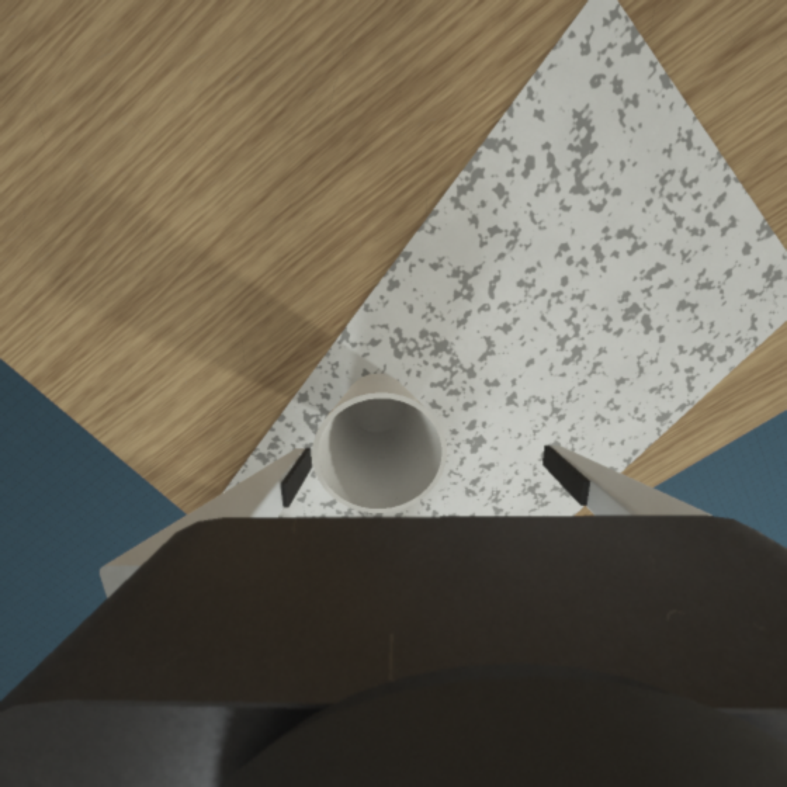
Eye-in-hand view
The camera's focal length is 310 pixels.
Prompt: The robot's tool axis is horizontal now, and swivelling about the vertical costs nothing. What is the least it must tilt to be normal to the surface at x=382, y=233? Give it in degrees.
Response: 90°

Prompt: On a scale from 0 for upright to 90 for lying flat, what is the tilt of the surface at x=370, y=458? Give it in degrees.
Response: 8°

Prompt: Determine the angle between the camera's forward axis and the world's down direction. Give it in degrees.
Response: 18°

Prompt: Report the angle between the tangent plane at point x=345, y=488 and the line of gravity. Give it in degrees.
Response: 8°

